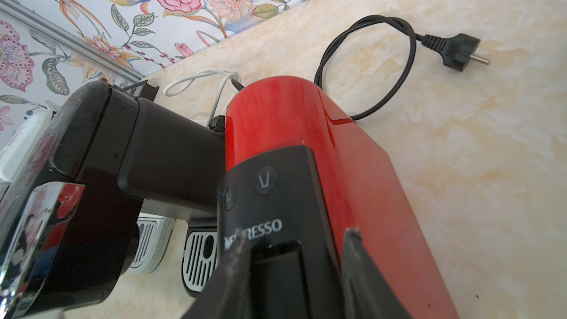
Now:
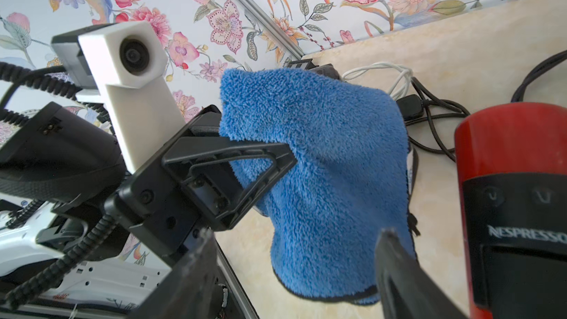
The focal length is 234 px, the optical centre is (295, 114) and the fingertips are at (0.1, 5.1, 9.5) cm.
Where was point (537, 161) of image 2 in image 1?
[265, 138]
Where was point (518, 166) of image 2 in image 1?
[253, 150]
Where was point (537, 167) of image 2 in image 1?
[264, 146]
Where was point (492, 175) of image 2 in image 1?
[230, 170]
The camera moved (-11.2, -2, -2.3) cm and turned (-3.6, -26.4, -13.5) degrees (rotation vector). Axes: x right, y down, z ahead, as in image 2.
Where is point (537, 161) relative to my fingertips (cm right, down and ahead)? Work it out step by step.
In image 1: (265, 138)
Lens distortion: small
With the camera's turn undone = (265, 138) rotated by (3.6, 26.4, 13.5) degrees = (372, 129)
Shift in x = 372 - 537 = -165 px
Pixels from centre = 372 - 295 = 77 px
Depth = (focal length * move right - pixels from centre * move ahead) / shift = (234 * (-11.2) - 77 * (-2.3)) / (-165) = (-2620.8 - (-177.1)) / (-165) = -2443.7 / (-165) = 14.8 cm
Right of the camera: about 15.4 cm
Down from the camera: about 2.8 cm
Offset = (right, down, depth) - fingertips = (15.4, 2.8, 14.8) - (0.1, 5.1, 9.5) = (15.3, -2.3, 5.3) cm
Between the fingers? no
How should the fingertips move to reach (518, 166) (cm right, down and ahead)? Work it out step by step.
In image 1: (253, 150)
Lens distortion: small
With the camera's turn undone = (253, 150) rotated by (3.6, 26.4, 13.5) degrees = (356, 138)
Shift in x = 356 - 518 = -162 px
Pixels from centre = 356 - 295 = 61 px
Depth = (focal length * move right - pixels from centre * move ahead) / shift = (234 * (-11.2) - 61 * (-2.3)) / (-162) = (-2620.8 - (-140.3)) / (-162) = -2480.5 / (-162) = 15.3 cm
Right of the camera: about 14.7 cm
Down from the camera: about 3.2 cm
Offset = (right, down, depth) - fingertips = (14.7, 3.2, 15.3) - (0.1, 5.1, 9.5) = (14.6, -1.9, 5.8) cm
Between the fingers? no
